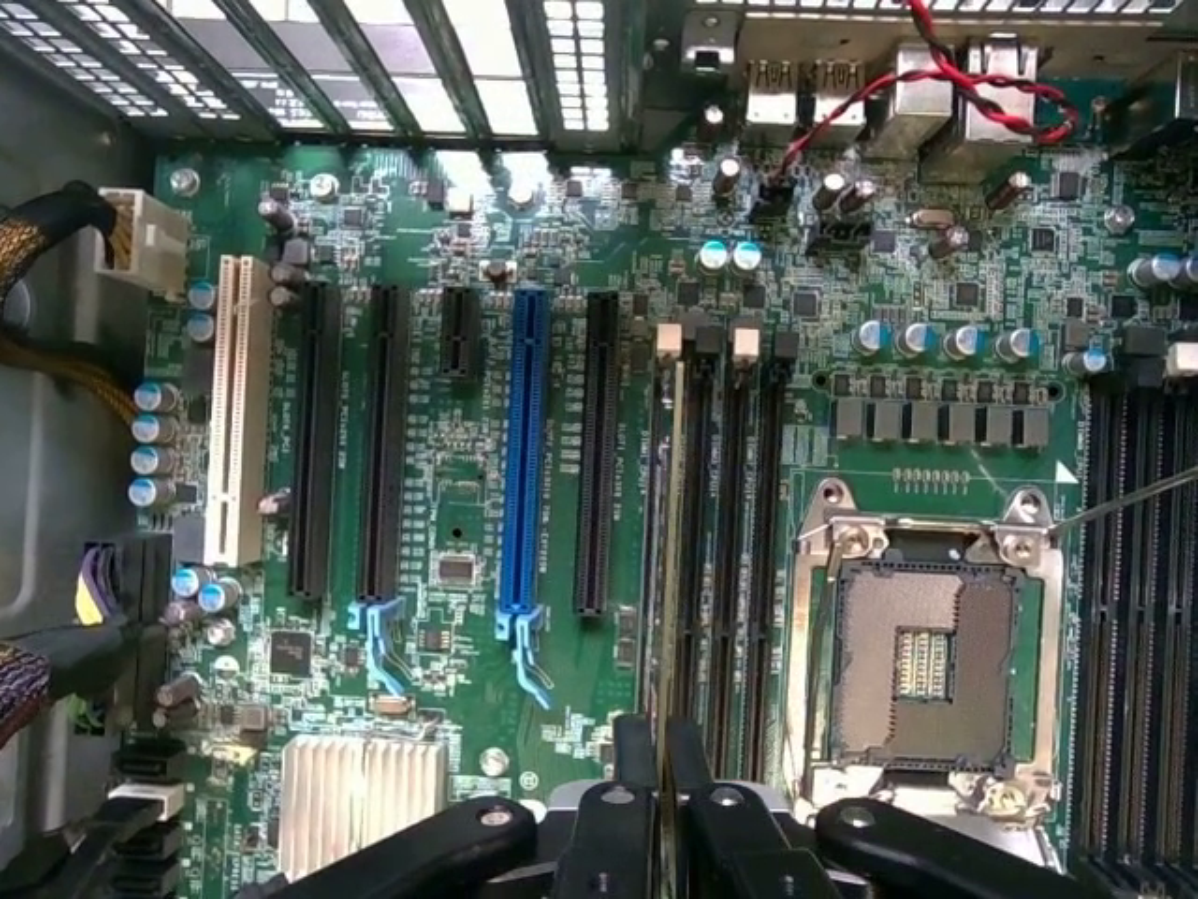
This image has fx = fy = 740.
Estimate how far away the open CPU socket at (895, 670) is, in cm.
21.3
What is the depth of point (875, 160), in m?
0.213
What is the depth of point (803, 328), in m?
0.214
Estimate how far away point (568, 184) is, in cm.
21.5
